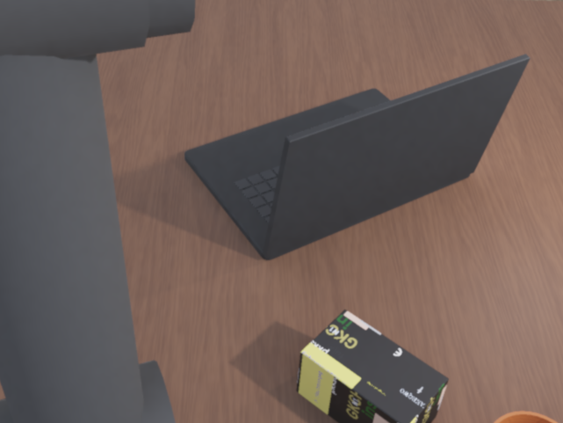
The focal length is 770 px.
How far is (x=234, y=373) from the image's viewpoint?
796mm

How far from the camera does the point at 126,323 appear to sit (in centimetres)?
43.4

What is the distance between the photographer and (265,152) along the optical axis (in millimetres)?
1038

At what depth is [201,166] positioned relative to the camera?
39.79 inches

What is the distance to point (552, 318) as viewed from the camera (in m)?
0.869

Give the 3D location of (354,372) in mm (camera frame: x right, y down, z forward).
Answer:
(68, 150, 723)

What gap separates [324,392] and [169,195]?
359 millimetres

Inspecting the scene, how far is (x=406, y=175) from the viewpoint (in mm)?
934

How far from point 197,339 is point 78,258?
0.472 metres

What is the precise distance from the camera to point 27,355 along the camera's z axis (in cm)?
40.0

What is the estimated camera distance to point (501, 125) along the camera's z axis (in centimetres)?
112.7

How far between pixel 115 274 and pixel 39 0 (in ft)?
0.573

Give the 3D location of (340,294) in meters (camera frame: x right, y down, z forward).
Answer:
(0.067, 0.094, 0.880)

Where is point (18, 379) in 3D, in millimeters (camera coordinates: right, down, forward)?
(-143, 91, 418)

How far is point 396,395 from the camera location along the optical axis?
0.708 meters

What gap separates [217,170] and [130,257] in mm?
175

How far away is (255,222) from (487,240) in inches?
11.32
